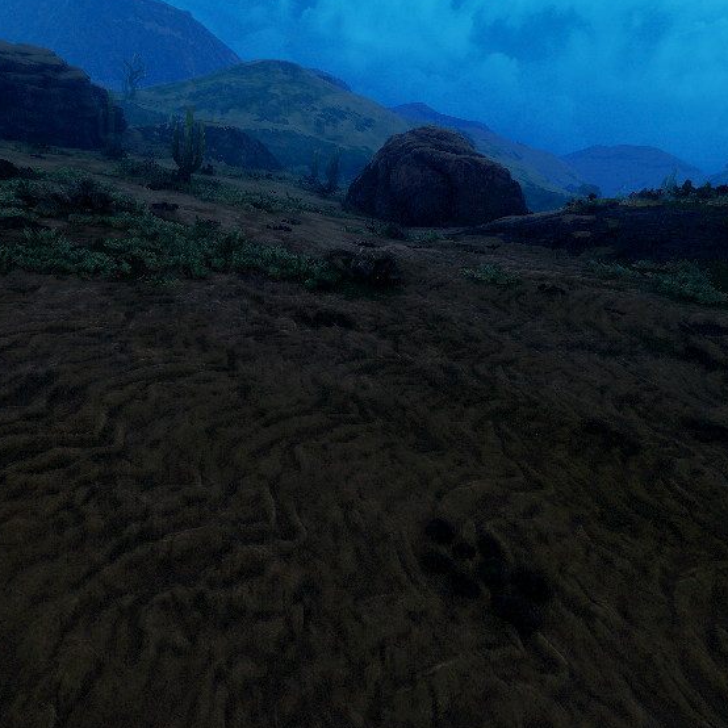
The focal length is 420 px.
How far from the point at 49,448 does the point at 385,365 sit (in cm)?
313

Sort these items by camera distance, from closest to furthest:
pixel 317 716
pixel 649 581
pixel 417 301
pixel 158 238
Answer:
1. pixel 317 716
2. pixel 649 581
3. pixel 417 301
4. pixel 158 238

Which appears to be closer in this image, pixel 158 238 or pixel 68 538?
pixel 68 538

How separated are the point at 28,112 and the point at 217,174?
32.3 ft

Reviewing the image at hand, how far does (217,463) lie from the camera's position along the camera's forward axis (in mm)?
2846

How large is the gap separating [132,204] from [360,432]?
1073 centimetres

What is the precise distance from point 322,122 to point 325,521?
7636 cm

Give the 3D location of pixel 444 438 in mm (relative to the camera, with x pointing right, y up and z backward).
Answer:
(686, -627, -3681)

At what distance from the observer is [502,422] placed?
408 cm

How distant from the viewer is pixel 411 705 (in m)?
1.81

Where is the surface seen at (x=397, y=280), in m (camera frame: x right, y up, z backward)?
(0.61, 1.56, -7.74)

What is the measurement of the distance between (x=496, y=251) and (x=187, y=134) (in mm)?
12667

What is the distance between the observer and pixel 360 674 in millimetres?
1894

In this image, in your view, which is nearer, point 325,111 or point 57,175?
point 57,175

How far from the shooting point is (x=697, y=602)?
2652 millimetres

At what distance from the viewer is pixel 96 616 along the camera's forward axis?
183 cm

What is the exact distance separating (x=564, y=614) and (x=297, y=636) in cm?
144

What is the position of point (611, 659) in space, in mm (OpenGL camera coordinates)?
(1210, -1441, -2207)

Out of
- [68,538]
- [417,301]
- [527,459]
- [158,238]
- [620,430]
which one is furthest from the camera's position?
[158,238]

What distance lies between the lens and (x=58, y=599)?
1.85m

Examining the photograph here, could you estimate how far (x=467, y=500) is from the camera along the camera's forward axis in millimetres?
3011

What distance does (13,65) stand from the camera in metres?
21.3

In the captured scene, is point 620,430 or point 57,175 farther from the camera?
point 57,175
